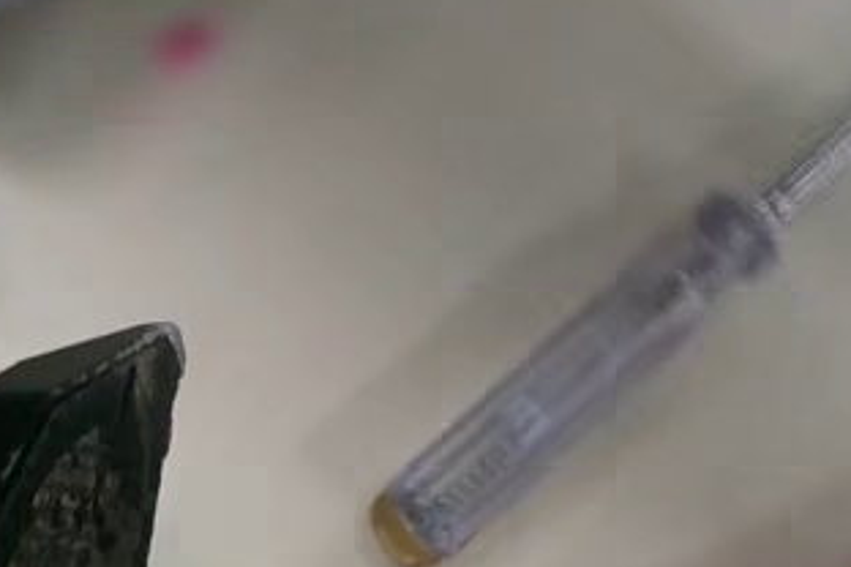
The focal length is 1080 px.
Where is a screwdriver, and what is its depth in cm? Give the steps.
Pixel: (505, 445)
Endpoints: (718, 192), (777, 256)
Apparent size = √((777 - 718)² + (256 - 192)²) = 87 px
Actual size ≈ 1.2 cm
Depth = focal length × actual size / apparent size = 1080 × 1.2 / 87 = 14.9 cm
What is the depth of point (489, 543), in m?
0.155
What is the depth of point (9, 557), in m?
0.064
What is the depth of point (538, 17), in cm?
14.9
